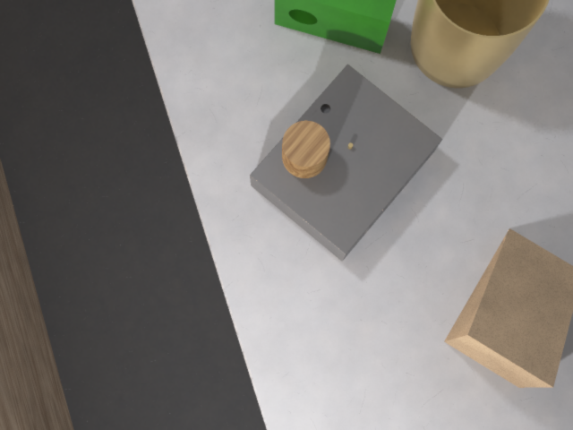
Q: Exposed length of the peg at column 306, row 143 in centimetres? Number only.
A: 4.4
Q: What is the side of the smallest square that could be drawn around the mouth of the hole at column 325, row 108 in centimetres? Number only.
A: 1.0
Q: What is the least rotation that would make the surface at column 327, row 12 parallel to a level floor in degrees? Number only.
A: 90
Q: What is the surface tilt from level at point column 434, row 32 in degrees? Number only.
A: 89
